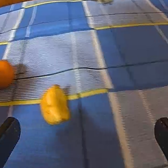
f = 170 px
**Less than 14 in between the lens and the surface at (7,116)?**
yes

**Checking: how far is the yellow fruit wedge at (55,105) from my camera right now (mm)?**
185 mm

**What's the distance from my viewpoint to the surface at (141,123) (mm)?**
181 mm

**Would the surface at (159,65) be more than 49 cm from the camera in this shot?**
no

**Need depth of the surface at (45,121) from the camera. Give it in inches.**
7.7 in

